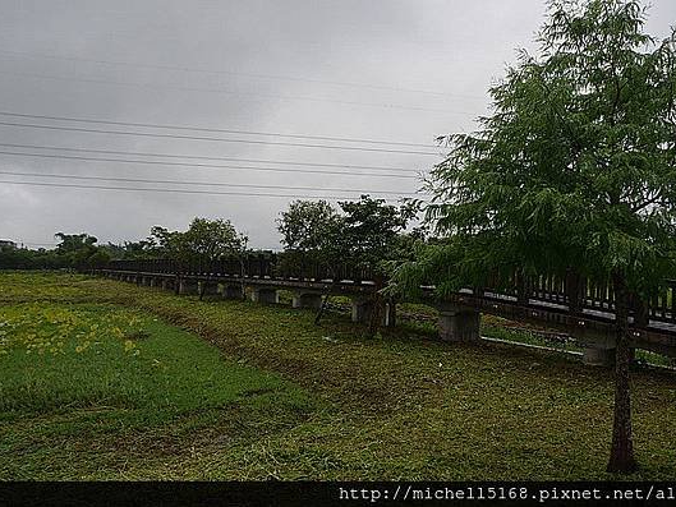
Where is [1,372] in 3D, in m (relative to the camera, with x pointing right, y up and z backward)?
(-3.88, -1.37, -6.40)

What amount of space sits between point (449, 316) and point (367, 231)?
6.97 ft

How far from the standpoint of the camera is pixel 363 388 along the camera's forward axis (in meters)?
5.92

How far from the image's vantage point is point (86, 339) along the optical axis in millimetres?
9641

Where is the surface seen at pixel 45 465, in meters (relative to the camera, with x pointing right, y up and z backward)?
(-1.88, -1.36, -3.57)

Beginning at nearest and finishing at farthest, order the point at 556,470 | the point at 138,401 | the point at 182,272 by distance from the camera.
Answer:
the point at 556,470 → the point at 138,401 → the point at 182,272

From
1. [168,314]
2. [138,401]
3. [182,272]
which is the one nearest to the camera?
[138,401]

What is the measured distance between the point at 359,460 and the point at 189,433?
151 cm

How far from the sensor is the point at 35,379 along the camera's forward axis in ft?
19.5

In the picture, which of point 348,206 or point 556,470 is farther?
point 348,206

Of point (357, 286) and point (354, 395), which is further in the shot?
point (357, 286)

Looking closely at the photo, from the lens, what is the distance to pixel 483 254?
127 inches

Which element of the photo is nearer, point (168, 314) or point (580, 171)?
point (580, 171)

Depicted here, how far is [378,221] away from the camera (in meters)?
9.66

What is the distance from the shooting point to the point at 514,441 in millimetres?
3998

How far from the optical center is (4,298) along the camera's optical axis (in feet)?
33.0

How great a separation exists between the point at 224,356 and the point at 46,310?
25.0 feet

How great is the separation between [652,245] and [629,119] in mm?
745

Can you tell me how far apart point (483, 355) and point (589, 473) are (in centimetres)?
440

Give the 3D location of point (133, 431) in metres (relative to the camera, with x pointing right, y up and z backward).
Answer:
(-1.61, -1.40, -4.38)

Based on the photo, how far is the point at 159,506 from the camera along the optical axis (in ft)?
9.08

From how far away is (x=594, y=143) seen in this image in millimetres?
2960

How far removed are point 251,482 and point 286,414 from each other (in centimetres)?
180
